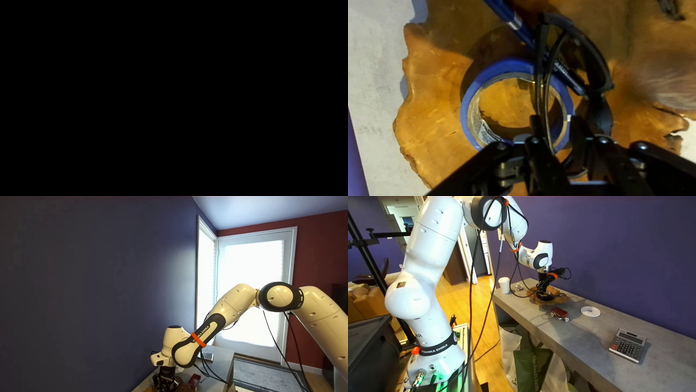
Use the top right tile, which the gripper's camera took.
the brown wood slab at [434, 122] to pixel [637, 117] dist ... 16.9 cm
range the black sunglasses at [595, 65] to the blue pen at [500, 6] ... 7.3 cm
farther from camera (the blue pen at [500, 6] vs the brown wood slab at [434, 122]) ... The brown wood slab
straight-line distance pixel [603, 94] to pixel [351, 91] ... 25.0 cm
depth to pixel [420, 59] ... 16.6 cm
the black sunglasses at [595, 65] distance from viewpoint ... 15.4 cm
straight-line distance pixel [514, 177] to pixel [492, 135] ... 10.1 cm
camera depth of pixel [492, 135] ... 21.8 cm
